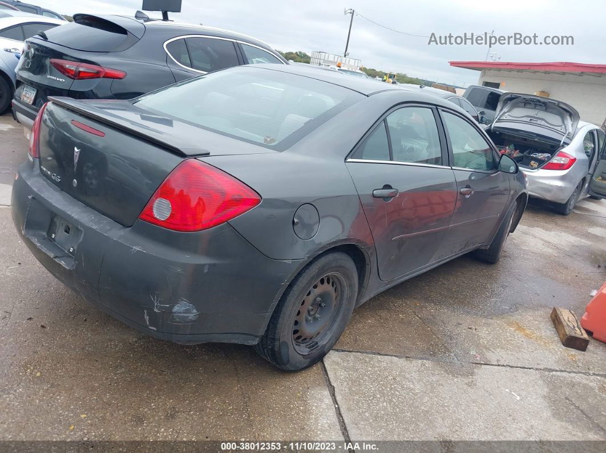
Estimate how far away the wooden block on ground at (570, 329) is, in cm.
362.7
